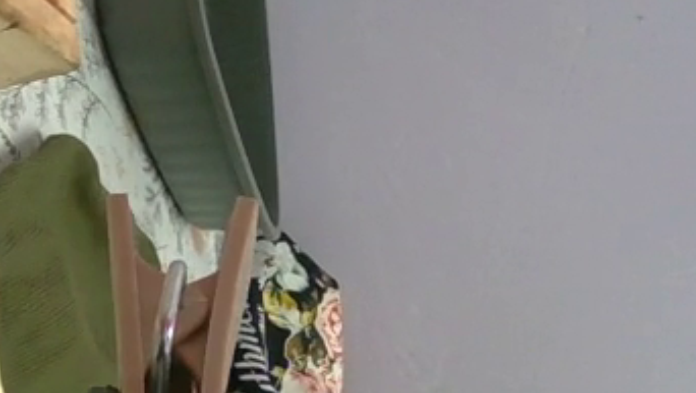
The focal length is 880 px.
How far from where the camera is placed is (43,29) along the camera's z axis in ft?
0.796

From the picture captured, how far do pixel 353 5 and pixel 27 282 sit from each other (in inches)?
23.53

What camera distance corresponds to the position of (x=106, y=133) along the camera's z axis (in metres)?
0.469

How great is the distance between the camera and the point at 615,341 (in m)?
0.828

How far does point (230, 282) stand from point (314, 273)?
0.624m

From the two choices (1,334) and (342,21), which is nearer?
(1,334)

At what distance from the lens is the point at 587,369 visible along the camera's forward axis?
0.828 metres

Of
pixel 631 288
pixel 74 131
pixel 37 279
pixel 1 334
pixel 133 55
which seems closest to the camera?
pixel 1 334

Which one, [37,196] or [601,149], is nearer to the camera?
[37,196]

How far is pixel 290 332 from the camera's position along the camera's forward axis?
72.0cm

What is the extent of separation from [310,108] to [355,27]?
8.5 cm

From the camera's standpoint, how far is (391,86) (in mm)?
845

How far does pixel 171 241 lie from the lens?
58.1cm

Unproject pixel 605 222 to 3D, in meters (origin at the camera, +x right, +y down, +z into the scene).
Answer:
(0.222, 0.026, 0.834)

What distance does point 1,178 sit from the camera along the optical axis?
0.308m

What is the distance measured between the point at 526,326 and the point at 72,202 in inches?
22.04

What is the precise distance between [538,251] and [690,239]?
4.98 inches

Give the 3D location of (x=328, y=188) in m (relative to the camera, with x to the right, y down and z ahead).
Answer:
(-0.022, -0.007, 0.841)

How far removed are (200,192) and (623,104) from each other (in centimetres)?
43.5

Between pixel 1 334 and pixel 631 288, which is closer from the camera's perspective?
pixel 1 334

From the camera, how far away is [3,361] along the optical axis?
27.8 centimetres

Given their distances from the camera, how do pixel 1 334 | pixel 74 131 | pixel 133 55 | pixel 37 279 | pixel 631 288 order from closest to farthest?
1. pixel 1 334
2. pixel 37 279
3. pixel 74 131
4. pixel 133 55
5. pixel 631 288

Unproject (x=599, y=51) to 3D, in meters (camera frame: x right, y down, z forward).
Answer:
(0.214, -0.124, 0.842)
